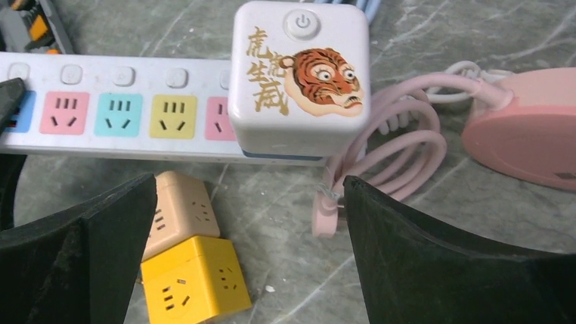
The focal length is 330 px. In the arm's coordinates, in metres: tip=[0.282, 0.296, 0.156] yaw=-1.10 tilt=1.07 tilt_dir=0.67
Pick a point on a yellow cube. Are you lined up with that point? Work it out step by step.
Yellow cube: at (196, 278)
Going straight down, the gripper lands at: (312, 188)
Error right in the picture ≈ -0.073 m
Error up in the picture ≈ -0.067 m
Picture right, in the arm's axes = (cos(yaw), sin(yaw)) = (cos(-1.10), sin(-1.10)) = (0.454, -0.891)
Picture up, in the arm's axes = (-sin(yaw), cos(yaw)) = (0.891, 0.454)
Move = error right · picture right + error up · picture up = -0.073 · (0.454, -0.891) + (-0.067) · (0.891, 0.454) = (-0.093, 0.035) m
Goal = tip + move = (0.282, 0.296) + (-0.093, 0.035) = (0.189, 0.331) m
Distance to move = √((-0.093)² + 0.035²) = 0.099 m
Lined up (within 0.02 m)? 0.099 ≥ 0.02, so no
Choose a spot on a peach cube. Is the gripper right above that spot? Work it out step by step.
Peach cube: at (177, 214)
Going straight down, the gripper lands at: (312, 188)
Error right in the picture ≈ -0.093 m
Error up in the picture ≈ -0.021 m
Picture right, in the arm's axes = (cos(yaw), sin(yaw)) = (cos(-1.10), sin(-1.10)) = (0.454, -0.891)
Picture up, in the arm's axes = (-sin(yaw), cos(yaw)) = (0.891, 0.454)
Move = error right · picture right + error up · picture up = -0.093 · (0.454, -0.891) + (-0.021) · (0.891, 0.454) = (-0.061, 0.073) m
Goal = tip + move = (0.282, 0.296) + (-0.061, 0.073) = (0.221, 0.369) m
Distance to move = √((-0.061)² + 0.073²) = 0.095 m
Lined up (within 0.02 m)? 0.095 ≥ 0.02, so no
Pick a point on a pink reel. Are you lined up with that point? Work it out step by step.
Pink reel: at (524, 127)
Going straight down, the gripper lands at: (312, 188)
Error right in the picture ≈ 0.132 m
Error up in the picture ≈ 0.029 m
Picture right, in the arm's axes = (cos(yaw), sin(yaw)) = (cos(-1.10), sin(-1.10)) = (0.454, -0.891)
Picture up, in the arm's axes = (-sin(yaw), cos(yaw)) = (0.891, 0.454)
Move = error right · picture right + error up · picture up = 0.132 · (0.454, -0.891) + 0.029 · (0.891, 0.454) = (0.086, -0.104) m
Goal = tip + move = (0.282, 0.296) + (0.086, -0.104) = (0.368, 0.192) m
Distance to move = √(0.086² + (-0.104)²) = 0.135 m
Lined up (within 0.02 m)? 0.135 ≥ 0.02, so no
